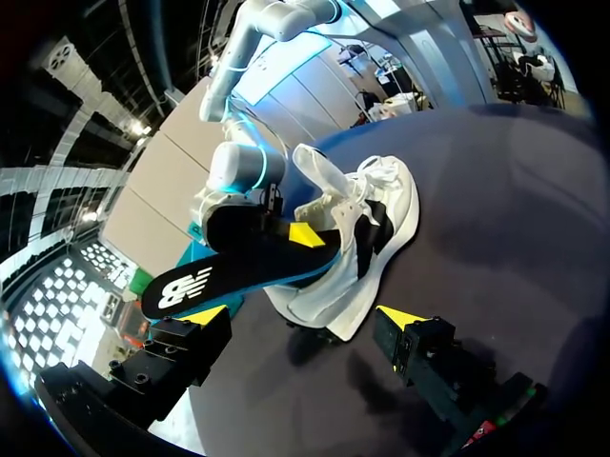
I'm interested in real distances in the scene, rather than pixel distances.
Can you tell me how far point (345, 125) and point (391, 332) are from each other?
2.95m

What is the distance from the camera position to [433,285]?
18.5cm

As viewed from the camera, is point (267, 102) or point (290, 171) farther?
point (267, 102)

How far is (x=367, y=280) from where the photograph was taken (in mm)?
219

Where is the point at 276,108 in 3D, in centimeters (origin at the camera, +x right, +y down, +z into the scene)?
(-30.5, -145.8, 200.4)

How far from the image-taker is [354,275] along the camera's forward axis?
0.20 meters

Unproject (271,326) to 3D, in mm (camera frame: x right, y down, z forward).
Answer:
(-56, 163, 326)

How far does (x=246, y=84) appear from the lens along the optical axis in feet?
5.12

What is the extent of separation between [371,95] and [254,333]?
293.9 cm

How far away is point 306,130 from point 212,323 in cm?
250.8

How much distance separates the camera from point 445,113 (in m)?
0.32

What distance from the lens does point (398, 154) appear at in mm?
365

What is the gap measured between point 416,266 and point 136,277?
6134mm

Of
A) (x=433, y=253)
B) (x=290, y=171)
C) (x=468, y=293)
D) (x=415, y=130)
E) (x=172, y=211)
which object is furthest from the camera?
(x=172, y=211)

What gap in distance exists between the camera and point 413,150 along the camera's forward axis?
1.105ft

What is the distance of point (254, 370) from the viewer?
0.28m

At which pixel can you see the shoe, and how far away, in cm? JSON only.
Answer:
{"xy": [362, 252], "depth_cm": 20.9}

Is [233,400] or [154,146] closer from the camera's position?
[233,400]
